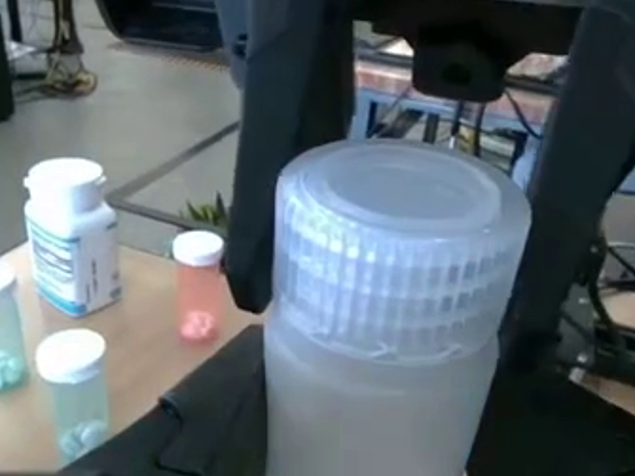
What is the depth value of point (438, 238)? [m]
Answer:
0.072 metres.
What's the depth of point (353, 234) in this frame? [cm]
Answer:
7.3 centimetres.
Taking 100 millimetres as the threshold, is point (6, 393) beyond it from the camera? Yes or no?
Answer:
Yes.
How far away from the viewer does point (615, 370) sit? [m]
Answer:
0.570 metres.
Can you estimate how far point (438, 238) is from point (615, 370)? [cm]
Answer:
57.8 centimetres.
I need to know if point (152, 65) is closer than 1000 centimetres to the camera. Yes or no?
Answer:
Yes.
